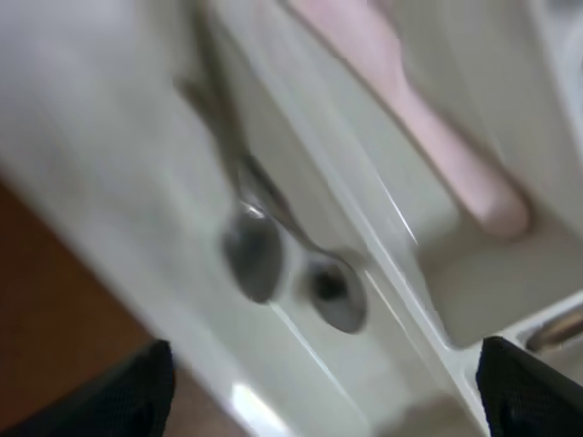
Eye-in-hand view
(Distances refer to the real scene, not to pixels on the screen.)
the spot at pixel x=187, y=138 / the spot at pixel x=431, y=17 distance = 0.117 meters
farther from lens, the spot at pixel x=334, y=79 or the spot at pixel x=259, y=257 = the spot at pixel x=259, y=257
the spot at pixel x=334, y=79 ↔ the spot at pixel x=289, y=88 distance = 0.020 meters
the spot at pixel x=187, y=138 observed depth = 0.183 meters
